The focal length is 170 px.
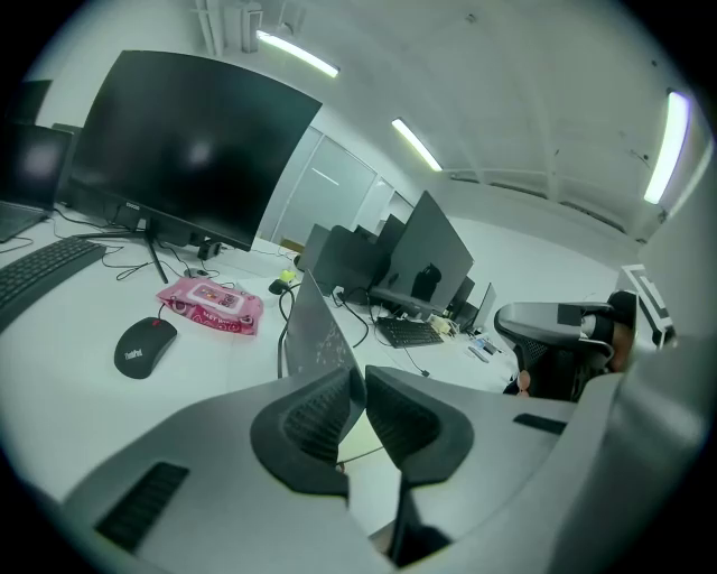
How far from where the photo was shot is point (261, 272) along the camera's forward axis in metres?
0.55

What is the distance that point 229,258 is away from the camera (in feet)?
1.67

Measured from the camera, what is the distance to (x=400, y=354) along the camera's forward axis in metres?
0.49

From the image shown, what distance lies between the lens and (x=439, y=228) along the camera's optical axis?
0.58 metres

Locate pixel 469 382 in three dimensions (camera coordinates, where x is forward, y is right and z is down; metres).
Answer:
(0.499, 0.405, 0.359)

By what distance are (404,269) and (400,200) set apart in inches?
145.38

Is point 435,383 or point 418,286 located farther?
point 418,286

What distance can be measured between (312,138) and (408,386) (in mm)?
3361

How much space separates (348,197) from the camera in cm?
302.4

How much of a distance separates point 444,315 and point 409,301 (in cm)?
88.0

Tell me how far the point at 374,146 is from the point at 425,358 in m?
3.65

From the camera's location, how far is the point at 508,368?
3.092 ft

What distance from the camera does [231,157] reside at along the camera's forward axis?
24.7 cm

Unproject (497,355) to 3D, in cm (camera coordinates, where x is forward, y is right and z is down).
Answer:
(116.7, 121.6, 62.9)

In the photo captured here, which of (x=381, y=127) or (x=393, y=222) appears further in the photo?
(x=381, y=127)

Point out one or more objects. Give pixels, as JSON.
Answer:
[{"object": "notebook", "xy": [317, 331]}]

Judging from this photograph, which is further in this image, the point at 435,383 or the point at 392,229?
the point at 392,229

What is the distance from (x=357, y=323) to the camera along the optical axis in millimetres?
560
